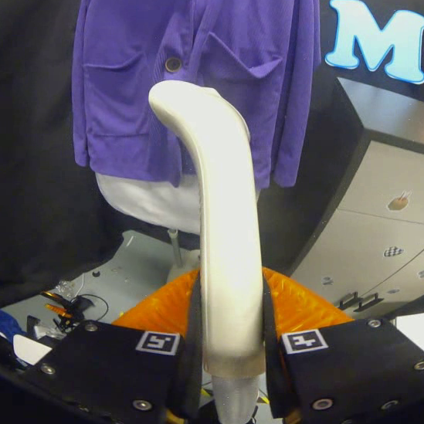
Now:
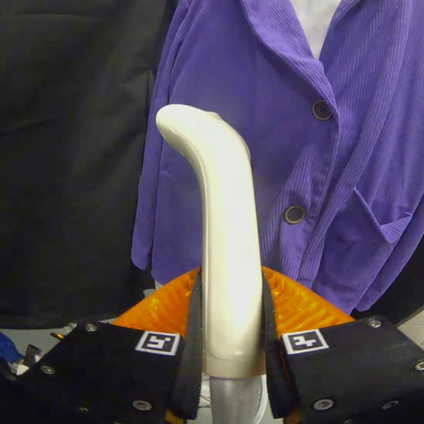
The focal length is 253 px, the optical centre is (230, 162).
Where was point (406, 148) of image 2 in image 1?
[260, 8]
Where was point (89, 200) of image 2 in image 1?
[53, 141]
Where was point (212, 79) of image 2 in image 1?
out of view
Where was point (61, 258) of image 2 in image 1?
[36, 202]
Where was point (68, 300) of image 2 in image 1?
[51, 247]
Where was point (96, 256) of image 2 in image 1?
[68, 196]
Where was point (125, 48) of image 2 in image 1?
[69, 5]
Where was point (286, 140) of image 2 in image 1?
[160, 18]
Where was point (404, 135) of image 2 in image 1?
out of view
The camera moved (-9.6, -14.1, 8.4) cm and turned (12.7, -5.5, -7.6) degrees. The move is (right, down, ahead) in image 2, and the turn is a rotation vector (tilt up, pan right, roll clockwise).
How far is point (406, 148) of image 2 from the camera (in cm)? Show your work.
Match in image 1: (260, 8)
Lens distortion: too large to triangulate
Depth by eye ≈ 22.4 cm
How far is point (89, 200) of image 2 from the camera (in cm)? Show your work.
Match in image 1: (53, 141)
Lens distortion: too large to triangulate
Depth by eye ≈ 75.2 cm
